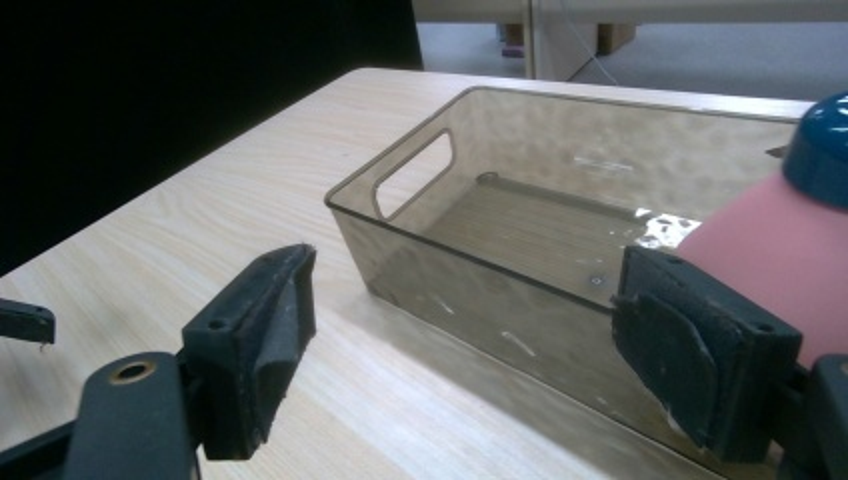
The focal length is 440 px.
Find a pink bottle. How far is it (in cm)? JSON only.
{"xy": [769, 245], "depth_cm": 12.8}
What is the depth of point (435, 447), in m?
0.21
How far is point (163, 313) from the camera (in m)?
0.32
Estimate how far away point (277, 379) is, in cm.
7.8
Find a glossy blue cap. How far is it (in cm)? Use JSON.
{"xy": [817, 155], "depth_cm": 11.5}
